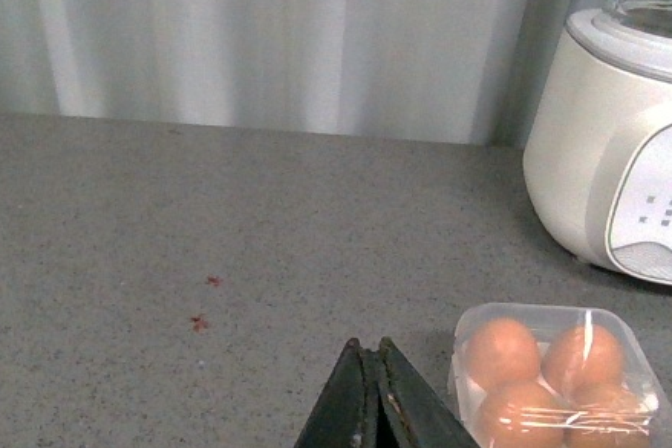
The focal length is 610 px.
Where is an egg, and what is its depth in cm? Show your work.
Pixel: (501, 352)
Edges: (466, 361), (536, 344)
Apparent size = √((536 − 466)² + (361 − 344)²) = 72 px
Physical size ≈ 4.2 cm
Depth = focal length × physical size ÷ apparent size = 610 × 4.2 ÷ 72 = 35.6 cm
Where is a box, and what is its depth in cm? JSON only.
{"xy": [567, 402], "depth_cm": 30.9}
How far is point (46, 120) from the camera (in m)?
0.70
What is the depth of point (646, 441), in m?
0.28
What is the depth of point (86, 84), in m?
0.71
